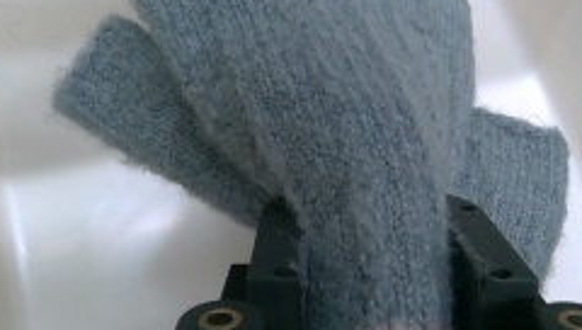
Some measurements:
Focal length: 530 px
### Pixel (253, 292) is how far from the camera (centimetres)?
7.5 cm

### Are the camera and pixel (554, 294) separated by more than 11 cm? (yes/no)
Yes

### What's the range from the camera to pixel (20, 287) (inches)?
6.7 in

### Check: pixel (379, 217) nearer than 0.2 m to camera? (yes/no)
Yes

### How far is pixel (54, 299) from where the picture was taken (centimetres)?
16.9 cm

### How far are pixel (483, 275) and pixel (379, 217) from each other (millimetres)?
19 mm

